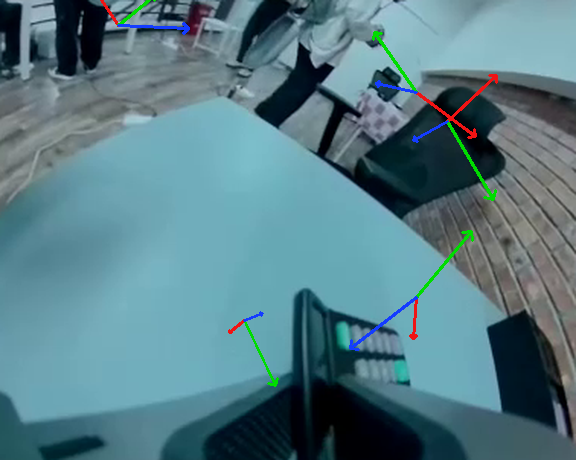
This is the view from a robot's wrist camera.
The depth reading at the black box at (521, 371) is 195 mm.
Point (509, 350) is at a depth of 233 mm.
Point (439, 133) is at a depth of 804 mm.
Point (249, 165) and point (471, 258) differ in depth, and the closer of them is point (249, 165).
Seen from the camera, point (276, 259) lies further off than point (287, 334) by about 38 mm.
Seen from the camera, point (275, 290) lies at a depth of 169 mm.
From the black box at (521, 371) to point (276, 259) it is 400 mm.
